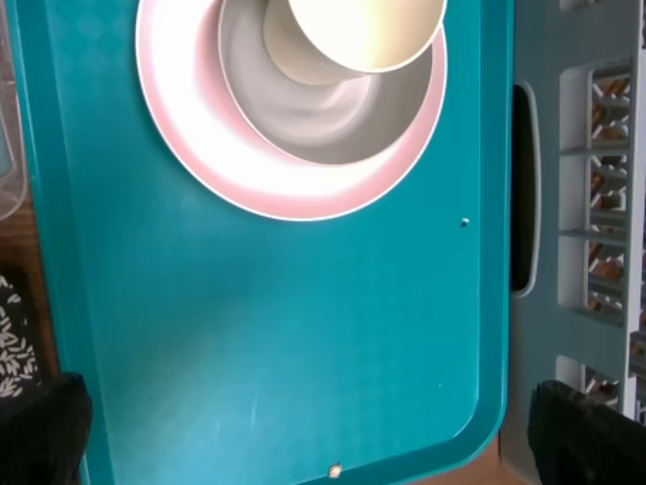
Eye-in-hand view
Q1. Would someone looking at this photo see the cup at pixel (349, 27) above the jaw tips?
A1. Yes.

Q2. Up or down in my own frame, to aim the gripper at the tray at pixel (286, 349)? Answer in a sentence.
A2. To aim directly at the tray at pixel (286, 349), the end effector must shift, in its own frame, down.

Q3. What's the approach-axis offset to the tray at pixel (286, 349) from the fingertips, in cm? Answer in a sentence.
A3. Depth-wise, along the approach, the tray at pixel (286, 349) lies in front of the fingers by 17.2 cm.

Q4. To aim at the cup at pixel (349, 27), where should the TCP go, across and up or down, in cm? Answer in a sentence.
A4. For a straight-on approach to the cup at pixel (349, 27), shift the end effector 1.7 cm to the right and 6.5 cm up.

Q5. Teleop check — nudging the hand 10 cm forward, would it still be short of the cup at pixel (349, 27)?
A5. Yes

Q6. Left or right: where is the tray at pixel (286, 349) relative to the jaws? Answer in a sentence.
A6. To reach the tray at pixel (286, 349), the hand has to go left.

